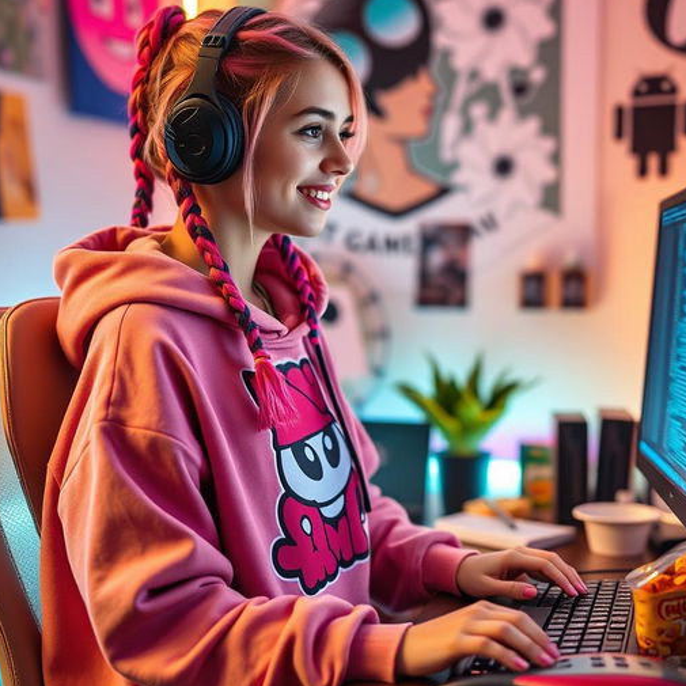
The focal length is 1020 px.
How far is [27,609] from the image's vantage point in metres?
1.02

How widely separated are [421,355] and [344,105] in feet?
5.43

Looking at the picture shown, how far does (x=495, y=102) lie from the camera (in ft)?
8.72

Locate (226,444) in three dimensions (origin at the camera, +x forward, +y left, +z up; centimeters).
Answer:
(102, 12, -10)

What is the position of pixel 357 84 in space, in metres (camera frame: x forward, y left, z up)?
(1.20, -0.02, 0.31)

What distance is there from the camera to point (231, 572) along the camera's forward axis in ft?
3.13

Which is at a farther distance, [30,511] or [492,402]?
[492,402]

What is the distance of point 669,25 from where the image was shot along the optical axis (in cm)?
249

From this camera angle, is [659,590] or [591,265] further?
[591,265]

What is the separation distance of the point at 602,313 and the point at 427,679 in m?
1.89

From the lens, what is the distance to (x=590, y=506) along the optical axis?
4.73 ft

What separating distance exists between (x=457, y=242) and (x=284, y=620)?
1.95 meters

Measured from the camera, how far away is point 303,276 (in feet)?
4.35

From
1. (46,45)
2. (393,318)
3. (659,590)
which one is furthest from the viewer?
(393,318)

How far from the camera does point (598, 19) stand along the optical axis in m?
2.54

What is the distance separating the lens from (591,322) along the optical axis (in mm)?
2627

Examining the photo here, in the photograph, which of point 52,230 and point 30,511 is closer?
point 30,511

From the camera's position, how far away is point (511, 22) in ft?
8.59

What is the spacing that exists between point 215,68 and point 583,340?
1.76 m

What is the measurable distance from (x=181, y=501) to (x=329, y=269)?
1.94 meters

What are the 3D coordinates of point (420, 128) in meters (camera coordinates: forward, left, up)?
(2.73, -0.21, 0.58)

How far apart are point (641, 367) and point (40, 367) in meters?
1.85

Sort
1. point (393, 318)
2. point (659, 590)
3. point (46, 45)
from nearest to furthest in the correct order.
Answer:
point (659, 590) < point (46, 45) < point (393, 318)
